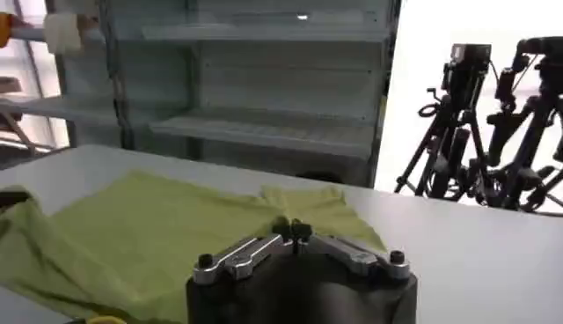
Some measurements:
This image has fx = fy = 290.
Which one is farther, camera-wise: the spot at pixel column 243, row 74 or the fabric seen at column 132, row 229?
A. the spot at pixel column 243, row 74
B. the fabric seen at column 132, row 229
A
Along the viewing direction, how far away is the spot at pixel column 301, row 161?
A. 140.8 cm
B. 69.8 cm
A
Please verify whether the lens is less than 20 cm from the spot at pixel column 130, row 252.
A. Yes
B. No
B
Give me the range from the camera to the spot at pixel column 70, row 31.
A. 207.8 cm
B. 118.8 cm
B
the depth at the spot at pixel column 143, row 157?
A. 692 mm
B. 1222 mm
A
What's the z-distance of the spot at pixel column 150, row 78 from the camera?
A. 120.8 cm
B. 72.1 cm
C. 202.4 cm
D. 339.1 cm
A
